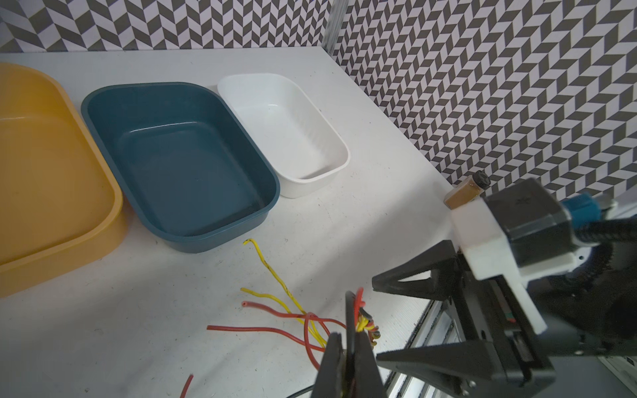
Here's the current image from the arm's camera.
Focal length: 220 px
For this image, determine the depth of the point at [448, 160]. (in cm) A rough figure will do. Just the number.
70
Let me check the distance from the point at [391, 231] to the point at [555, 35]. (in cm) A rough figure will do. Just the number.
52
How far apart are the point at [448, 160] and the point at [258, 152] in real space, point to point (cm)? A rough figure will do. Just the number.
58
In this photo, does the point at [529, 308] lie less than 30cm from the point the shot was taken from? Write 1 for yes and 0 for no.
1
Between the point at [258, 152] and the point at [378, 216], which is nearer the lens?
point at [258, 152]
